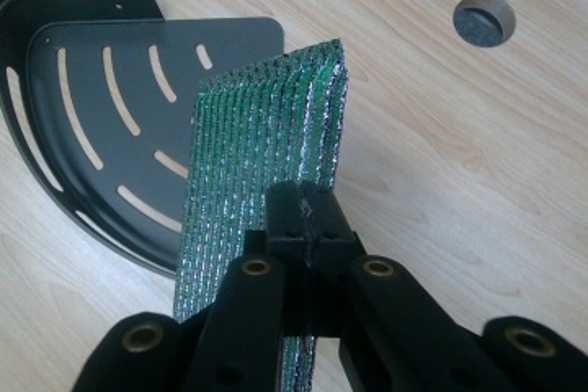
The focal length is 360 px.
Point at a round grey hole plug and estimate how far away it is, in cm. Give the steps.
Pixel: (484, 22)
Edge pixels: (453, 23), (515, 23)
Apparent size = 515 - 453 = 62 px
Physical size ≈ 5.1 cm
Distance from the camera = focal length · physical size / apparent size = 360 · 5.1 / 62 = 29.6 cm
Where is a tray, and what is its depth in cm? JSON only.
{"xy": [77, 115], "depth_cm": 29.3}
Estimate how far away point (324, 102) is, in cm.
10.9
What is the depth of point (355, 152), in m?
0.277
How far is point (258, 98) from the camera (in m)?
0.139
